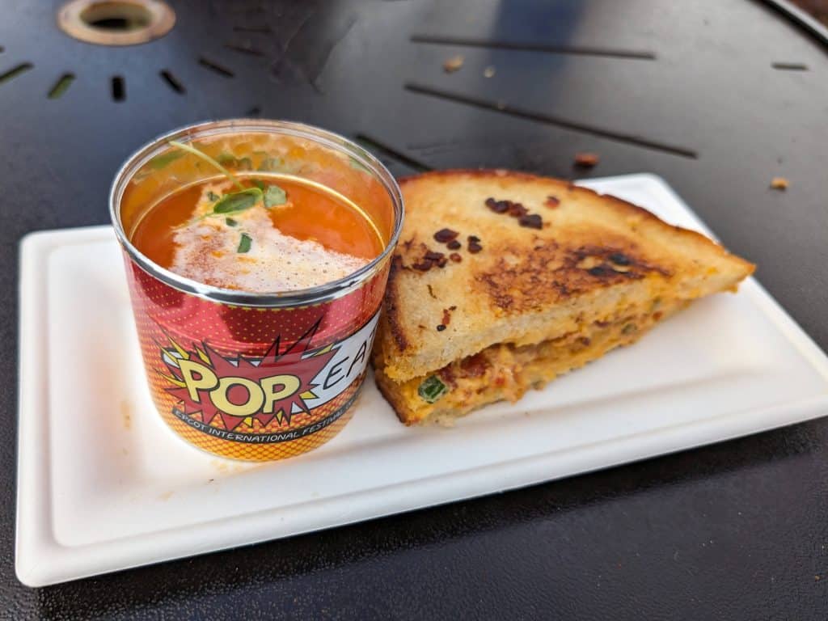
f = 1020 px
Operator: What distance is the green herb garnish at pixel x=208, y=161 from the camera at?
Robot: 25.8 cm.
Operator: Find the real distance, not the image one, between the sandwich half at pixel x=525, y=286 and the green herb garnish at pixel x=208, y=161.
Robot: Roughly 9.7 cm in a straight line.
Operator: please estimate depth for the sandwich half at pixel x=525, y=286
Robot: 29.4 cm, roughly.
